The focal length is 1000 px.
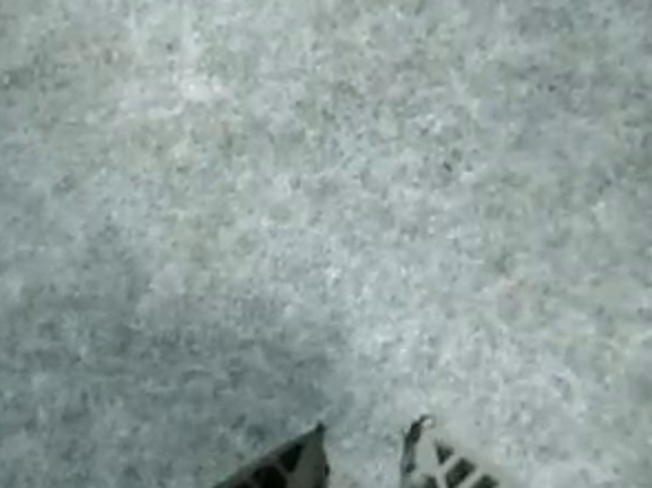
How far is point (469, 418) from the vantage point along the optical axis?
0.148m

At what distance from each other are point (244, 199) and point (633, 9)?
0.068 m

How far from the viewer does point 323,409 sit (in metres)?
0.154

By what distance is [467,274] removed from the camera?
15.3 centimetres

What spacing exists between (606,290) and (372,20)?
0.190 feet

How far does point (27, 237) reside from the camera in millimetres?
173

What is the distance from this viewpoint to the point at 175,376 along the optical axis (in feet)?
0.528

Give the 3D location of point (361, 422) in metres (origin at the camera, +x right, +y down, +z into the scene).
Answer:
(0.005, 0.028, 0.152)

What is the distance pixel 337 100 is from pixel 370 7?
16 mm

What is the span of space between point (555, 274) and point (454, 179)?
0.072 ft

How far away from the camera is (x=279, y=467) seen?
12.2cm

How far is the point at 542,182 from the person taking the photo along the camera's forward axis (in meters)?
0.153

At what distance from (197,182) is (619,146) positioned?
6.8cm

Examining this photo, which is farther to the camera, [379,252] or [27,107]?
[27,107]

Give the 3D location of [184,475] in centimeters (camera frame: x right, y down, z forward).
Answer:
(-2.2, 3.7, 15.7)

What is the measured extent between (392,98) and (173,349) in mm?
54

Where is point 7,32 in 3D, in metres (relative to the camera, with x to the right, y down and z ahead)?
(-0.056, -0.037, 0.181)

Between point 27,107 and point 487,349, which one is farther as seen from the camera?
point 27,107

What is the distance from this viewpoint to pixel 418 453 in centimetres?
12.0

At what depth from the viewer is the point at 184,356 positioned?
16.1 centimetres
